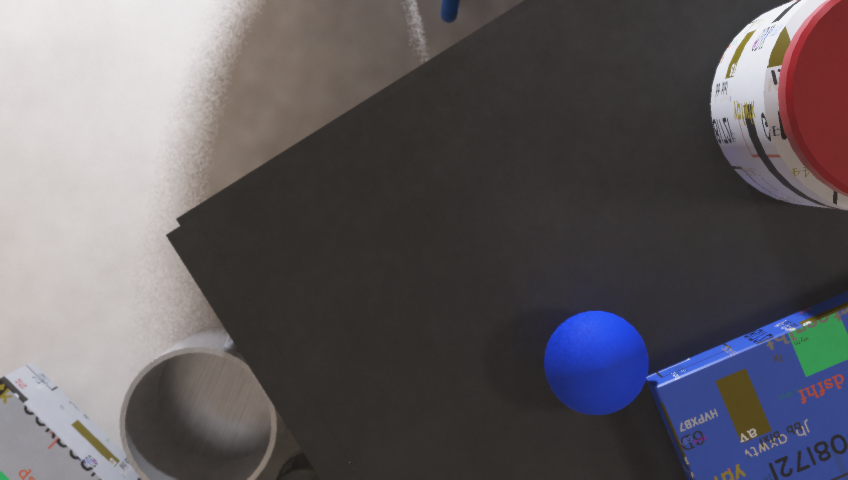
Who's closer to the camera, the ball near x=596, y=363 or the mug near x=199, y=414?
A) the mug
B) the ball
B) the ball
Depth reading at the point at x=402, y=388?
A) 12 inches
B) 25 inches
B) 25 inches
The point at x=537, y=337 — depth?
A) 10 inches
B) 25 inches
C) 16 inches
B) 25 inches
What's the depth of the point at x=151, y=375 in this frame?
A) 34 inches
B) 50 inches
A) 34 inches
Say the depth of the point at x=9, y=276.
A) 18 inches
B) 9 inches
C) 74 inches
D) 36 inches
D) 36 inches
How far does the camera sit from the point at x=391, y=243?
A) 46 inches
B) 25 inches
B) 25 inches
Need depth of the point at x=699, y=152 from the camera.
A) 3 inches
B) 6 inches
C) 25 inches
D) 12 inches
C) 25 inches
